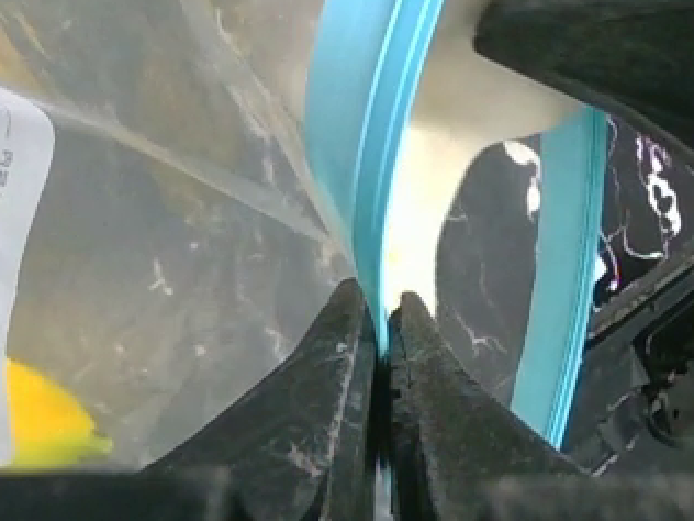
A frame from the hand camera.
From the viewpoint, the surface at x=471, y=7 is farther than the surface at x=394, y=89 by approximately 3.2 centimetres.
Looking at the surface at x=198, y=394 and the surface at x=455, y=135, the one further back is the surface at x=198, y=394.
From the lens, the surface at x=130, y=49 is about 35.2 centimetres away.
